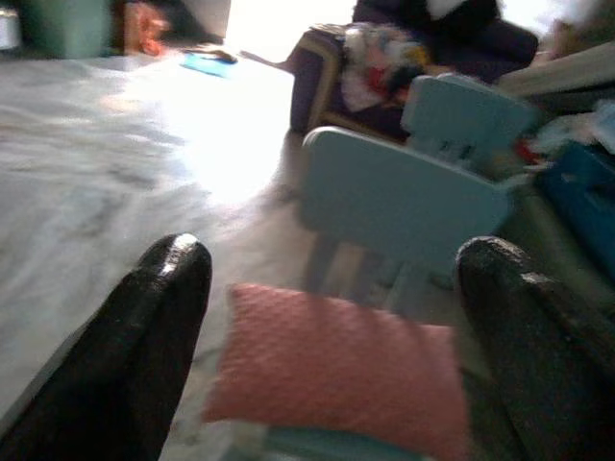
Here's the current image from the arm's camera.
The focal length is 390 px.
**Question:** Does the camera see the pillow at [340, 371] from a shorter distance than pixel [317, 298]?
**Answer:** Yes.

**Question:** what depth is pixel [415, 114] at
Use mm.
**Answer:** It's roughly 1344 mm from the lens.

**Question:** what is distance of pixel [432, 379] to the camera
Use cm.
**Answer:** Estimated at 68.6 cm.

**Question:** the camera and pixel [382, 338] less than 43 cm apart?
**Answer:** No.

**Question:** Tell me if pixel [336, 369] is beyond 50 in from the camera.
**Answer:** No.

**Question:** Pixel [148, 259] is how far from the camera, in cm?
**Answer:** Looks like 8.8 cm.

